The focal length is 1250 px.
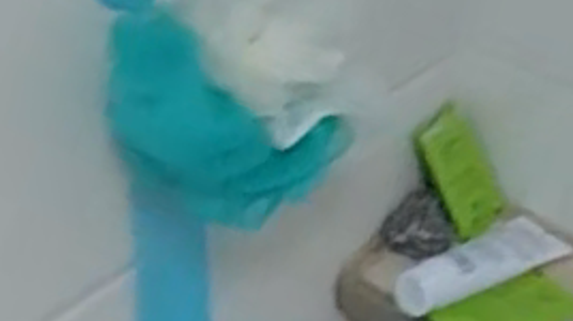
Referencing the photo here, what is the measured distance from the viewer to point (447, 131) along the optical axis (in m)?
1.02

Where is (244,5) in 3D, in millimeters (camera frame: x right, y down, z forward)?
(-22, -82, 661)

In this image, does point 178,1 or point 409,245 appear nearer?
point 178,1

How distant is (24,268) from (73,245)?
3.5 centimetres

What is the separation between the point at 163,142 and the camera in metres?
0.63

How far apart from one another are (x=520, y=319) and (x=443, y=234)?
10.8 centimetres

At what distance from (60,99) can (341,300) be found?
40.1 cm

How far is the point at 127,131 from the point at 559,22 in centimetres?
58.4

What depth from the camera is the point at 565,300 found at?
969 mm

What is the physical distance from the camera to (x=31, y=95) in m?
0.66

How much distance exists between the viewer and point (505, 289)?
38.39 inches

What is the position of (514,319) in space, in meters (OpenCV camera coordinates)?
(0.175, 0.122, 0.954)

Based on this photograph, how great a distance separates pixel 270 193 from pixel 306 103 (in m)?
0.06

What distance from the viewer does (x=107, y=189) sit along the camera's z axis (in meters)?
0.73

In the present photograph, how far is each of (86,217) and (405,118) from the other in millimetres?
348

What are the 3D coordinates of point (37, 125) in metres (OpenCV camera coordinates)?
(-0.134, -0.019, 0.672)

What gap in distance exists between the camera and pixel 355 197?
3.253 ft

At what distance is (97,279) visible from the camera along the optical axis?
2.460 feet

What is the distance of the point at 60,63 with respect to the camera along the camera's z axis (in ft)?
2.19

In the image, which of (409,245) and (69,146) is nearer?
(69,146)
